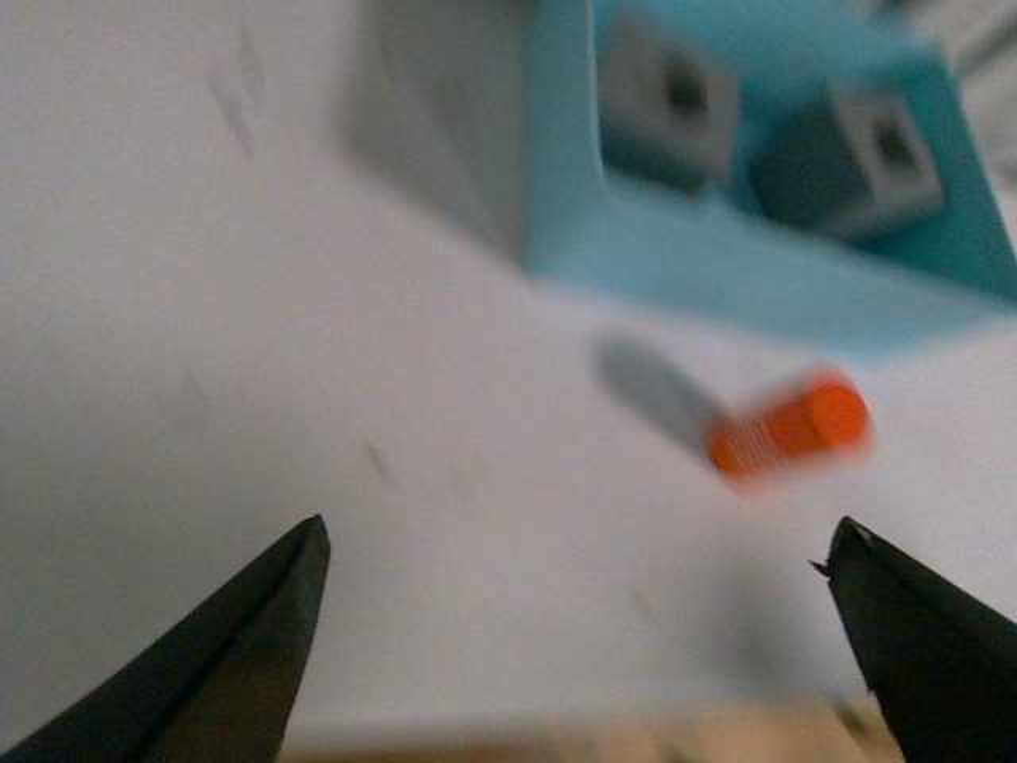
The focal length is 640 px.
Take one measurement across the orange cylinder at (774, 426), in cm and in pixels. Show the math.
Real span ≈ 8.9 cm
Edge pixels: (709, 443), (865, 404)
Span in pixels = √((865 − 709)² + (443 − 404)²) = 161 px
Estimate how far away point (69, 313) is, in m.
0.284
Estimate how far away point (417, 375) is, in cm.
33.9
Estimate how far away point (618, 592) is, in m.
0.340
